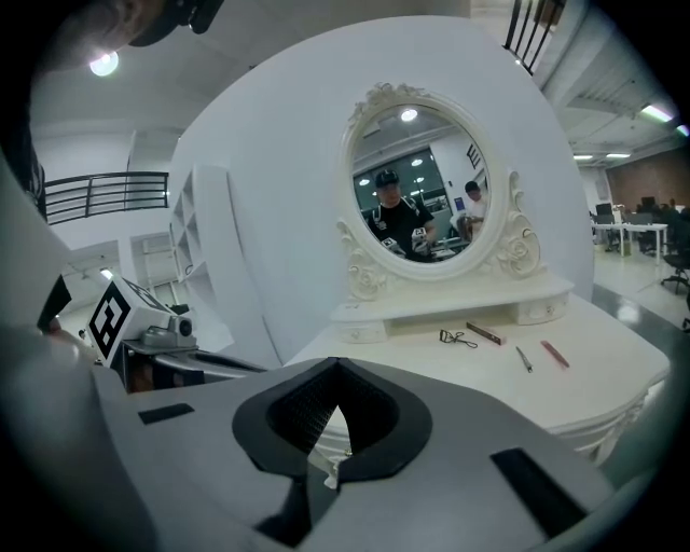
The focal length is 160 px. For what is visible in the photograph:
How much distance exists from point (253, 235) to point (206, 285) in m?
0.588

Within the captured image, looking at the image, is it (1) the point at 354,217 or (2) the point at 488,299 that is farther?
(1) the point at 354,217

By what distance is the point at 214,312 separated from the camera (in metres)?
1.019

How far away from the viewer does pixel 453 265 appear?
44.3 cm

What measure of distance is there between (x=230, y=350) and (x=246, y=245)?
642 millimetres

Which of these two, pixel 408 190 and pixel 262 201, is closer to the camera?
pixel 408 190

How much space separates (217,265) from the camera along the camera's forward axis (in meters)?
0.794

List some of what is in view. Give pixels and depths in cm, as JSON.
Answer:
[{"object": "curler", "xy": [457, 337], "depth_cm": 37.8}]

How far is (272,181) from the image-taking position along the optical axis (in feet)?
2.411

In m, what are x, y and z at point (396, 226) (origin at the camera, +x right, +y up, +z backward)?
(0.187, 0.177, -0.534)

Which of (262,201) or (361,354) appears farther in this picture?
(262,201)

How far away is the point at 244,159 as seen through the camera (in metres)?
0.791

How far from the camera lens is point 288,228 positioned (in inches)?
29.64

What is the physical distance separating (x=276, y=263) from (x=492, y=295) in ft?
3.009

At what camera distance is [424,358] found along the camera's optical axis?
354 mm

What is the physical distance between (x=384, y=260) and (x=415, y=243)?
0.404ft

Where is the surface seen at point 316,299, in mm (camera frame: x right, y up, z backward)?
(-125, -103, -776)

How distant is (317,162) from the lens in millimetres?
609
